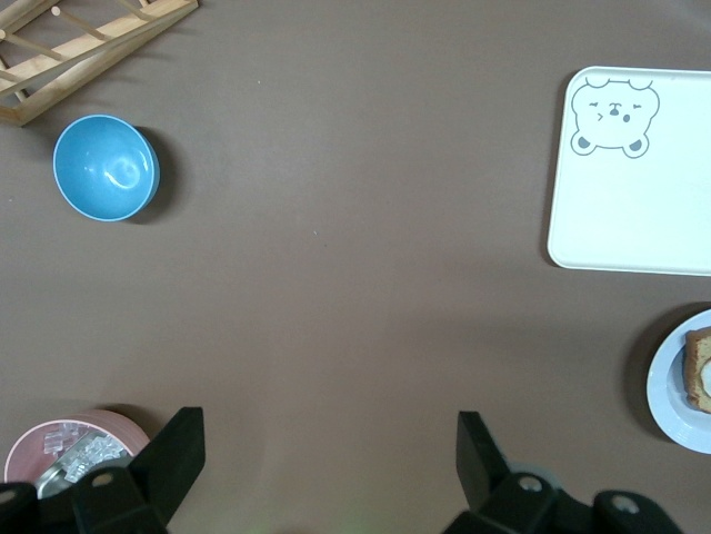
Between pixel (156, 474) and pixel (236, 118), which is at greater depth?
pixel (236, 118)
distance from camera to pixel (106, 189)?
approximately 59.0 centimetres
What's the z-distance of pixel (662, 80) from the camera?
approximately 56.0 centimetres
Is it the case that pixel (466, 434) lies farther from the camera than pixel (662, 359)? Answer yes or no.
no
What is the depth value of pixel (578, 447)?
approximately 64.9 centimetres
Measure how far pixel (578, 447) and pixel (466, 434) are from each other.
approximately 63.2 centimetres
Distance, pixel (106, 189) to pixel (662, 359)?
approximately 80.6 centimetres
